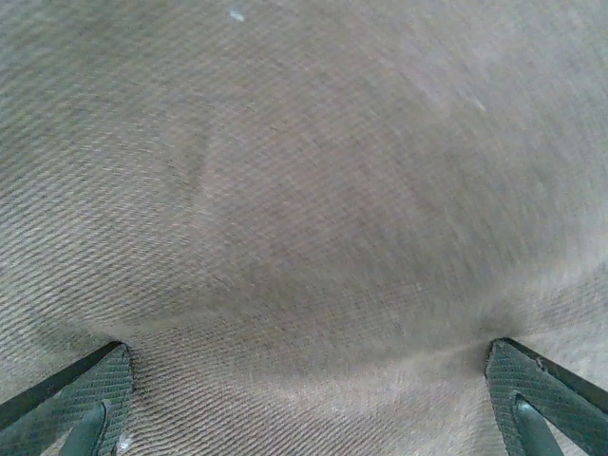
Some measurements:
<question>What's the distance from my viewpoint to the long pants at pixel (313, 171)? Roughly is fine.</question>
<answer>9 cm.</answer>
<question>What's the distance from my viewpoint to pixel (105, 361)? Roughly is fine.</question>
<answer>8 cm.</answer>
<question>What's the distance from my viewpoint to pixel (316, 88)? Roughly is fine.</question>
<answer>8 cm.</answer>
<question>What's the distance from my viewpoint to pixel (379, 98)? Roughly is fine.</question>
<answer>8 cm.</answer>
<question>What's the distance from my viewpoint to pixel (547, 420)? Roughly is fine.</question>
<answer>7 cm.</answer>
